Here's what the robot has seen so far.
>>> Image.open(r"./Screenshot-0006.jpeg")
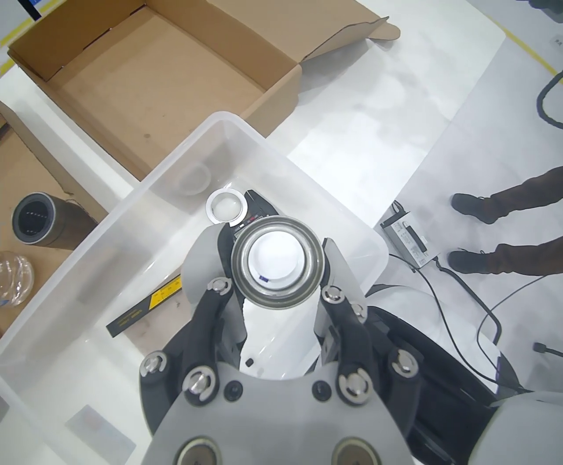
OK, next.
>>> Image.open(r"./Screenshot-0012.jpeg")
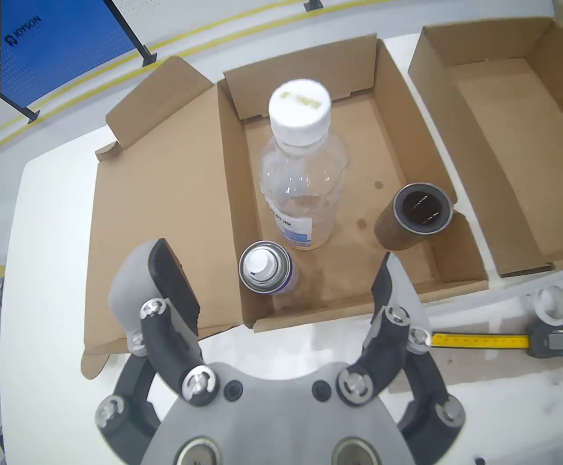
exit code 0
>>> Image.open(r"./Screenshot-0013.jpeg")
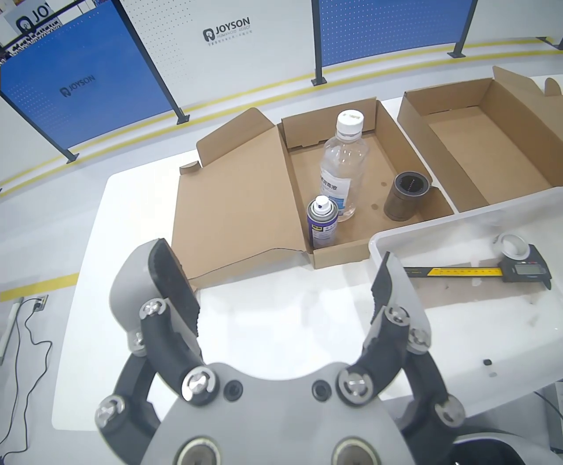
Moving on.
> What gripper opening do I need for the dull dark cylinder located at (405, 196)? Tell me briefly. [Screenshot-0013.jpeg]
Looks like 57 mm.
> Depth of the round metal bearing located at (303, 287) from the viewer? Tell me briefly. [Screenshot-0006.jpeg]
Close to 108 mm.
